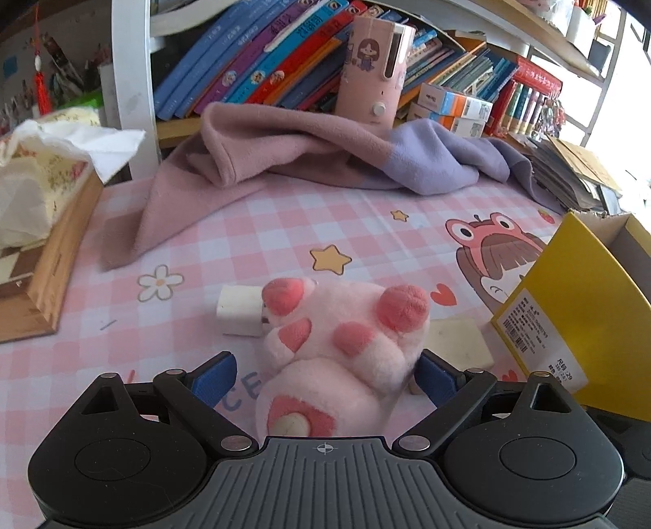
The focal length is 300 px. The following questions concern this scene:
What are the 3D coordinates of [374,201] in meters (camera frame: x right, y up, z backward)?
(0.052, 0.090, -0.328)

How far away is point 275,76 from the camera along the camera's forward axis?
34.9cm

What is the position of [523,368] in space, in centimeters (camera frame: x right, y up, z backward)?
(15.7, -6.9, -20.2)

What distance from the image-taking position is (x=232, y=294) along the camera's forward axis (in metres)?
0.186

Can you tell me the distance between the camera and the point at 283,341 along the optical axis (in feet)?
0.398

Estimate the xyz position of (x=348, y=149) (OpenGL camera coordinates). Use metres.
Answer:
(0.022, 0.138, -0.296)

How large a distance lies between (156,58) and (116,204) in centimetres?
21.1

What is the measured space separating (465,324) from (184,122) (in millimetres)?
404

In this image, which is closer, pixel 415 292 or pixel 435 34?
pixel 415 292

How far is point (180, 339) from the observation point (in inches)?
7.27

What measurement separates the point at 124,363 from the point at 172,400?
0.127m

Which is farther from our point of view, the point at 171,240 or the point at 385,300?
the point at 171,240

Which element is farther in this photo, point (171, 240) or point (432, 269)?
point (432, 269)

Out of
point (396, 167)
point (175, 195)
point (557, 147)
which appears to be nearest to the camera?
point (175, 195)

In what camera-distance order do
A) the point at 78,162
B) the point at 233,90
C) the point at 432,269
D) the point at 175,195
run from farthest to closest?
the point at 233,90 > the point at 432,269 > the point at 175,195 > the point at 78,162

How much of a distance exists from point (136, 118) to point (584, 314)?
0.448 m

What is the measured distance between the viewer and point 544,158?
17.92 inches

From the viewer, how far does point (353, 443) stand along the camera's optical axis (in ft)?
0.198

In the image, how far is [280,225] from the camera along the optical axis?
27.6 cm

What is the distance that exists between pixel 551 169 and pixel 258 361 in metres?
0.614

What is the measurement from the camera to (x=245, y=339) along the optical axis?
0.634 ft

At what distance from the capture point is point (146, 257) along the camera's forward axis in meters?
0.226

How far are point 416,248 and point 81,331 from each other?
29.8cm
